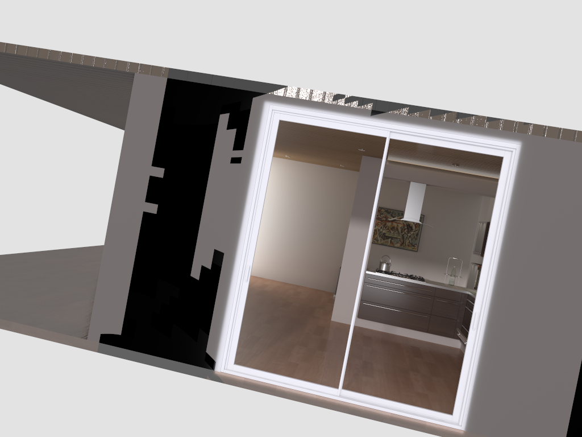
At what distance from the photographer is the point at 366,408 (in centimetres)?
464

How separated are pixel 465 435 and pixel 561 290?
154cm

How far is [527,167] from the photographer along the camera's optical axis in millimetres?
4449

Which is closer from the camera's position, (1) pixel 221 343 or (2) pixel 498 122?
(2) pixel 498 122

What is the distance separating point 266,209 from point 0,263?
5.36 metres

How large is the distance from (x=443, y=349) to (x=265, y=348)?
312cm

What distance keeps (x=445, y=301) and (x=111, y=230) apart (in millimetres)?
5135

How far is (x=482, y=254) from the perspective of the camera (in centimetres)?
850

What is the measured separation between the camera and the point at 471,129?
4.52m

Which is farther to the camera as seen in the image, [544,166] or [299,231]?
[299,231]

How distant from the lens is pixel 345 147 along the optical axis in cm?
746

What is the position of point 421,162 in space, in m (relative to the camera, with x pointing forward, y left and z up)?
(7.58, -1.96, 0.84)

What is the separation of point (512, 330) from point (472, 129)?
1.82 m

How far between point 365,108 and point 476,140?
40.5 inches

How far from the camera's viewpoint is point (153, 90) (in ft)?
16.3

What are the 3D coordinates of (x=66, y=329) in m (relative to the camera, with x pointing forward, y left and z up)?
(5.24, 2.34, -1.15)

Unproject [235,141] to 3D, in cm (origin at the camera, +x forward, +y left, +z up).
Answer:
(483, 53, 73)

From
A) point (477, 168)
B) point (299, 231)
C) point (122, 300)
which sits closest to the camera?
point (122, 300)

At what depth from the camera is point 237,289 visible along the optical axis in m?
4.83

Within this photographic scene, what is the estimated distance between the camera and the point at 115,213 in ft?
16.4

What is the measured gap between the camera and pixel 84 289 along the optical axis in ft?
23.2

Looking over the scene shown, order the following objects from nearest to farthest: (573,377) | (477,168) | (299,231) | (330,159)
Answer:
(573,377) < (477,168) < (330,159) < (299,231)

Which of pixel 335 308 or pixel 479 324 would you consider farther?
pixel 335 308
